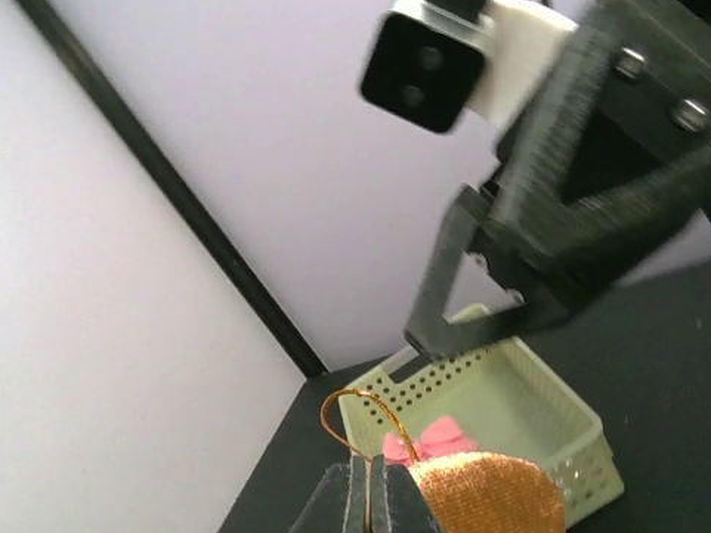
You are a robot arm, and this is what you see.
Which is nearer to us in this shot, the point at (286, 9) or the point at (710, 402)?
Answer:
point at (710, 402)
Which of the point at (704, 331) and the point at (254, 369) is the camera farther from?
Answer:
point at (254, 369)
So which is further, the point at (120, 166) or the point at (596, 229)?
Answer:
point at (120, 166)
